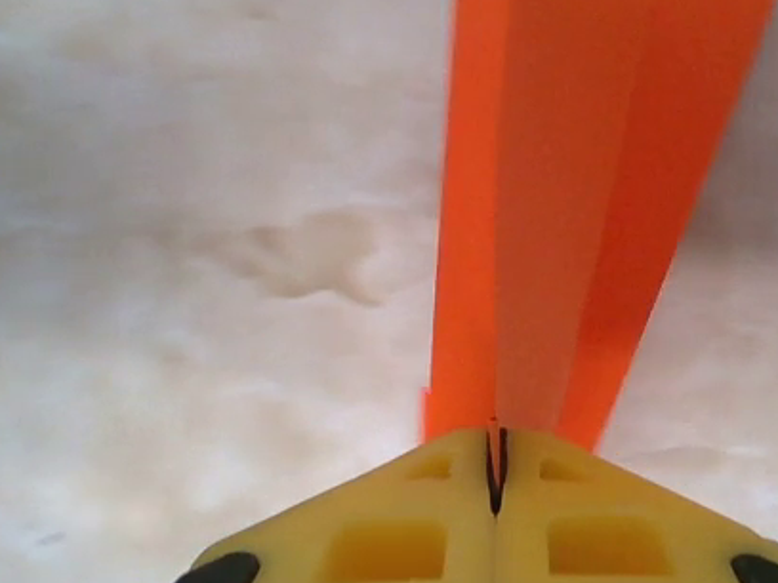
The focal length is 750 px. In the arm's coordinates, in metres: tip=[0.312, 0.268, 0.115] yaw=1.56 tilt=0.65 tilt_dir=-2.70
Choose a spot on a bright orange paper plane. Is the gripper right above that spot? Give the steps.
Bright orange paper plane: at (614, 77)
Spot straight below the gripper: (624, 376)
Gap right in the image: about 0.000 m
Gap up in the image: about 0.076 m
Image right, in the arm's axes = (cos(yaw), sin(yaw)) = (cos(1.56), sin(1.56)) = (0.011, 1.000)
Image up, in the arm's axes = (-sin(yaw), cos(yaw)) = (-1.000, 0.011)
Move = gap right * image right + gap up * image up = 0.000 * (0.011, 1.000) + 0.076 * (-1.000, 0.011) = (-0.076, 0.001) m
Goal = tip + move = (0.312, 0.268) + (-0.076, 0.001) = (0.236, 0.269) m
Length of the move = sqrt((-0.076)^2 + 0.001^2) = 0.076 m
Lined up (within 0.02 m)? 0.076 >= 0.02, so no
